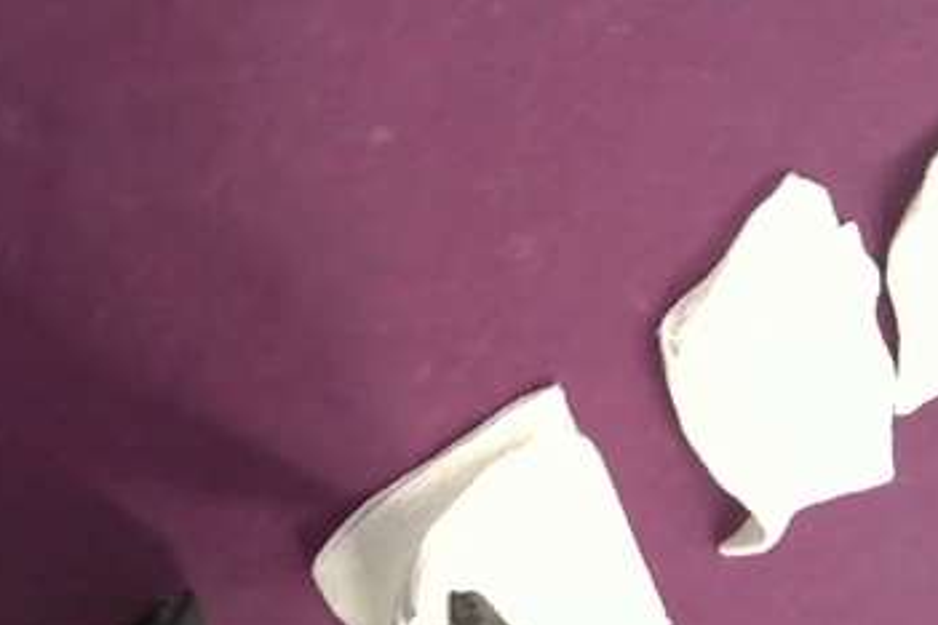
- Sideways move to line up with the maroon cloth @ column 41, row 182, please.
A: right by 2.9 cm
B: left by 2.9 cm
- B: left by 2.9 cm
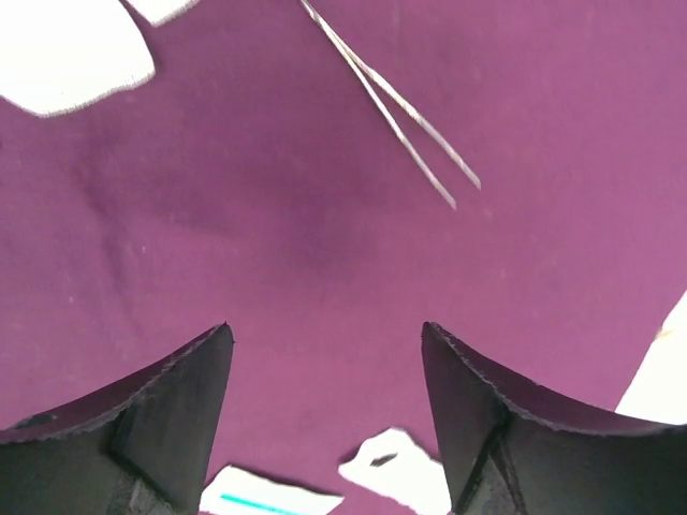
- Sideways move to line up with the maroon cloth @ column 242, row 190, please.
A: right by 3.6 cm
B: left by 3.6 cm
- B: left by 3.6 cm
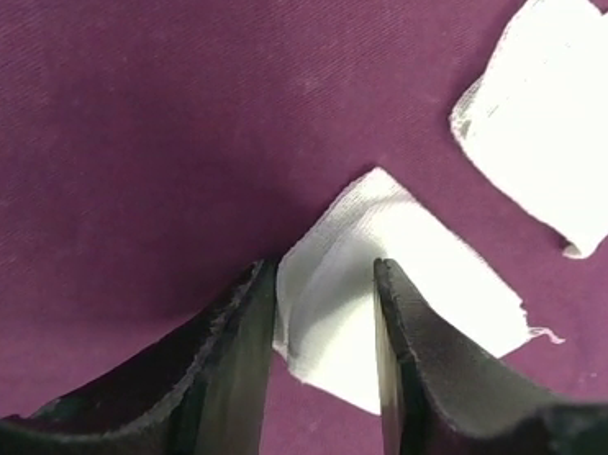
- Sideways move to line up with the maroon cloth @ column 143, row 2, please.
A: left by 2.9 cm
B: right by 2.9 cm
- A: left by 2.9 cm
